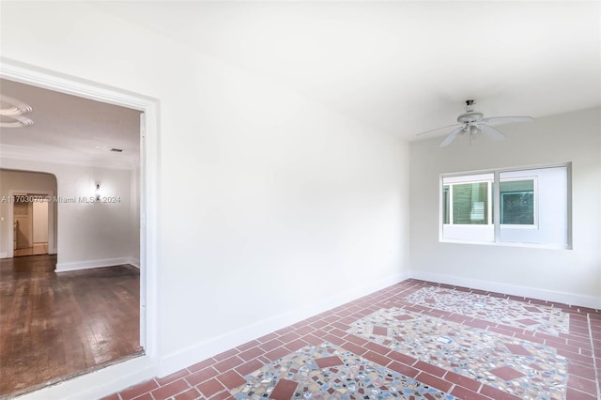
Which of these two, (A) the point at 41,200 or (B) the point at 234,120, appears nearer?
(B) the point at 234,120

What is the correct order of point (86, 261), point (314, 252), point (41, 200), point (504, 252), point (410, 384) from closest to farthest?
point (410, 384), point (314, 252), point (504, 252), point (86, 261), point (41, 200)

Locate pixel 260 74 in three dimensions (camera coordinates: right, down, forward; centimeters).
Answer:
(-42, -133, 302)

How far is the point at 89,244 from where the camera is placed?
6.68m

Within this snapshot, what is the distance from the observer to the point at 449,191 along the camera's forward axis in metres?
5.46

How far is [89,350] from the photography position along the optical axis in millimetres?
2588

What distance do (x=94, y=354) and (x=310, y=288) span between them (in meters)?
2.25

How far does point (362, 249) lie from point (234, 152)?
8.64ft

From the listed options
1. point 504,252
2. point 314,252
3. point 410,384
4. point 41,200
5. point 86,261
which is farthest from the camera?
point 41,200

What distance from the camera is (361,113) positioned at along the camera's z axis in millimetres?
4133

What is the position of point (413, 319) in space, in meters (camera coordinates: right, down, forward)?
(1.38, 1.46, 3.47)

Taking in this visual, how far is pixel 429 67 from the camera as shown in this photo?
9.30 ft

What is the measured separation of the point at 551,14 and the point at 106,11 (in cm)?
326

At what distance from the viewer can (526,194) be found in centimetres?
464

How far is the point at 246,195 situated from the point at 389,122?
2.82m

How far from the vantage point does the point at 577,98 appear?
3.59 m

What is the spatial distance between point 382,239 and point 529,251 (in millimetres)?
2170

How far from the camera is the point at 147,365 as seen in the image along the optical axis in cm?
223

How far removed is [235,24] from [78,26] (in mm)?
1064

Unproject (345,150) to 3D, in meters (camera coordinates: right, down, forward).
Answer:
(0.66, -0.73, 4.18)

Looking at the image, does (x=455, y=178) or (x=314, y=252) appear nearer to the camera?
(x=314, y=252)

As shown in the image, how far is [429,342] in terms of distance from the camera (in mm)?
2865

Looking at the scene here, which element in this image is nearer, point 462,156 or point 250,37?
point 250,37
